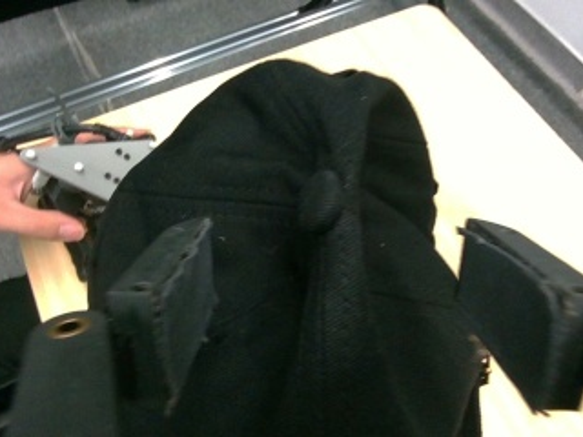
What's nearer the camera in this picture, the cap at <308, 226> or the spot at pixel <376, 173>? Return JSON.
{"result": "cap at <308, 226>"}

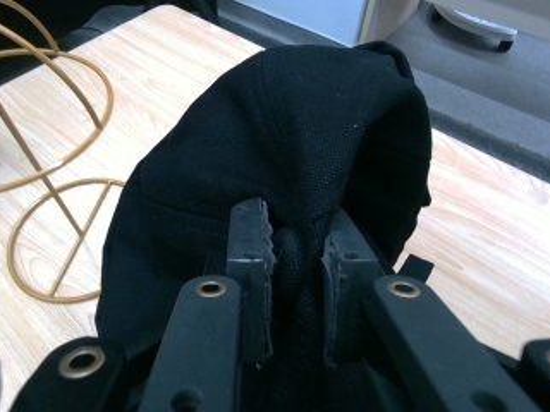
What's nearer the camera in this picture, the cap at <293, 145> or the spot at pixel <153, 127>? Return JSON.
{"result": "cap at <293, 145>"}

